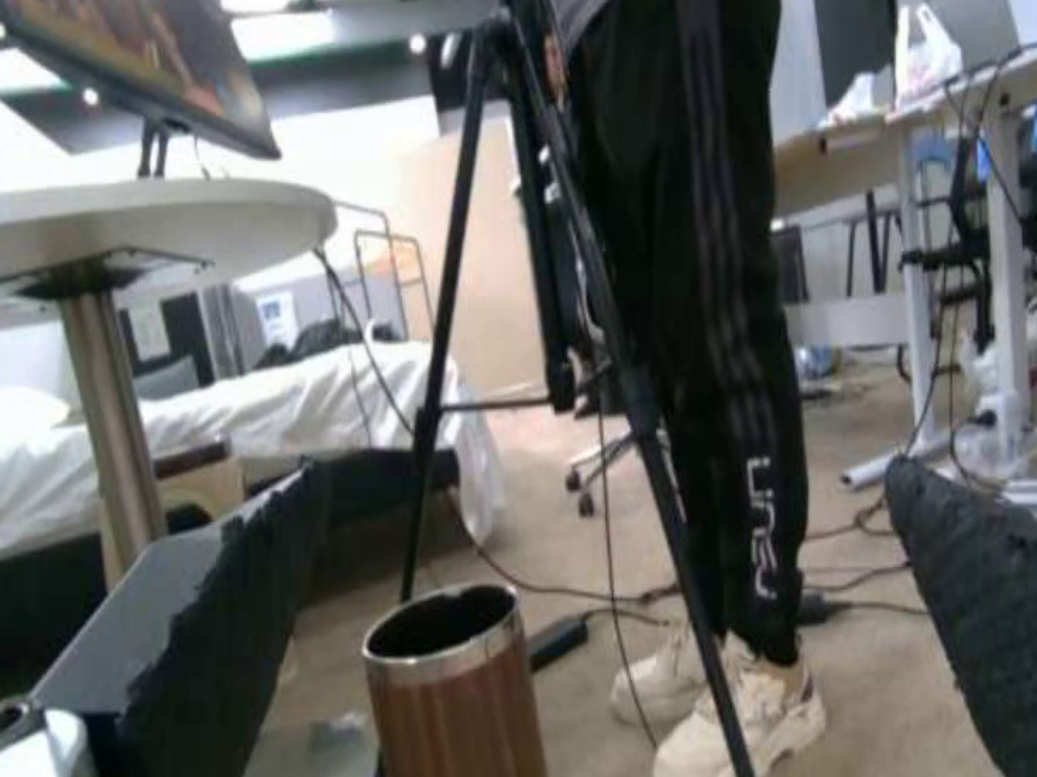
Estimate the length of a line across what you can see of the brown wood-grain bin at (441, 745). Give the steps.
Physical size ≈ 20.2 cm
Endpoints: (383, 756), (540, 729)
Size in pixels = √((540 - 383)² + (756 - 729)²) = 159 px
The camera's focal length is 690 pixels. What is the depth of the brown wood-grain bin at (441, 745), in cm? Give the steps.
Distance from the camera = focal length · physical size / size in pixels = 690 · 20.2 / 159 = 87.7 cm
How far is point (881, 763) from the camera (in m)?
0.880
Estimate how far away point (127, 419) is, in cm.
98.5
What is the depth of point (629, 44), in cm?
81.6
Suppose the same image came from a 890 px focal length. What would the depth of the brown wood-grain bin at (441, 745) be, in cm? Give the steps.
Distance from the camera = focal length · physical size / size in pixels = 890 · 20.2 / 159 = 113.1 cm
